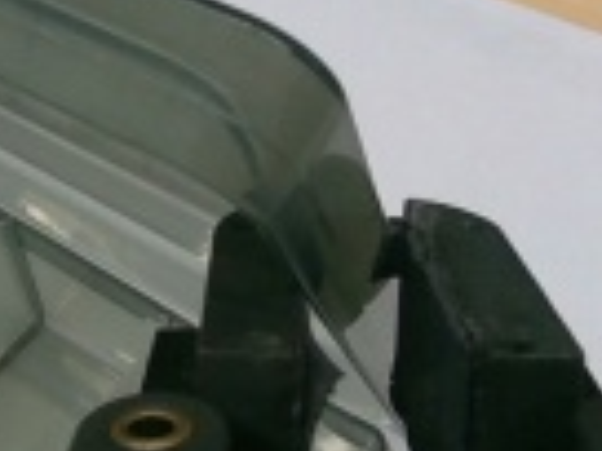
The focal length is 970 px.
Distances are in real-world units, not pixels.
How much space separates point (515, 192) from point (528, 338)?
204 mm

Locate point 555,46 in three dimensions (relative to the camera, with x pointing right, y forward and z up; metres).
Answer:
(0.082, 0.313, 0.058)

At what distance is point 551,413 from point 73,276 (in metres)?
0.158

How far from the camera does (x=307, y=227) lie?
8.5 cm

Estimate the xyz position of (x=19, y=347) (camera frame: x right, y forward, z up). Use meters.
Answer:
(-0.070, 0.237, -0.030)

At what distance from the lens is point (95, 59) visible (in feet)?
0.284

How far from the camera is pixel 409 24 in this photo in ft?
1.051

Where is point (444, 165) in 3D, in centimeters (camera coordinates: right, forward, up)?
(4.1, 28.1, 1.7)

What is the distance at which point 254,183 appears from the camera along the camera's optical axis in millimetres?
83

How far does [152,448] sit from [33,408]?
0.173 metres

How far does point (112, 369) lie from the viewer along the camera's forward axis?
235mm

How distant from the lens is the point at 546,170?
0.280m

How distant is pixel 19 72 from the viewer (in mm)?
89

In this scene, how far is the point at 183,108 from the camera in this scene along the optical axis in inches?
3.35

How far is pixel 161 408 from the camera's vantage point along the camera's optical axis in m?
0.069
